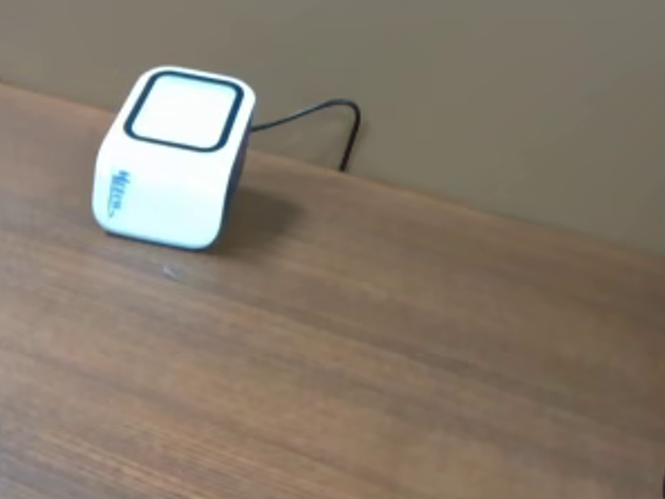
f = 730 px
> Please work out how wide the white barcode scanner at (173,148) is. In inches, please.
3.6in.
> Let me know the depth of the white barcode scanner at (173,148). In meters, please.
0.487m.
